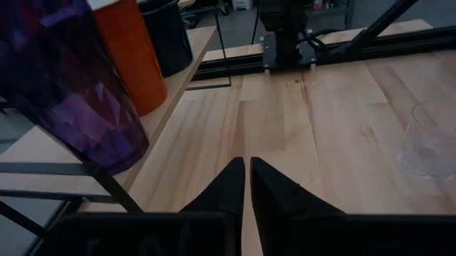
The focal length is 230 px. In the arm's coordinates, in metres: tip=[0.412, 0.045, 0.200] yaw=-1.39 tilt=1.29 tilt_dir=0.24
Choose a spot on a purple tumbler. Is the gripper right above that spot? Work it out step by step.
Purple tumbler: pixel (62, 84)
Where the gripper would land: below the picture
Error right in the picture: about -0.121 m
Error up in the picture: about 0.070 m
Picture right, in the arm's axes = (cos(yaw), sin(yaw)) = (cos(-1.39), sin(-1.39)) = (0.180, -0.984)
Picture up, in the arm's axes = (-sin(yaw), cos(yaw)) = (0.984, 0.180)
Move = error right * picture right + error up * picture up = -0.121 * (0.180, -0.984) + 0.070 * (0.984, 0.180) = (0.047, 0.132) m
Goal = tip + move = (0.412, 0.045) + (0.047, 0.132) = (0.459, 0.177) m
Length of the move = sqrt(0.047^2 + 0.132^2) = 0.140 m
Lined up (within 0.02 m)? 0.140 >= 0.02, so no
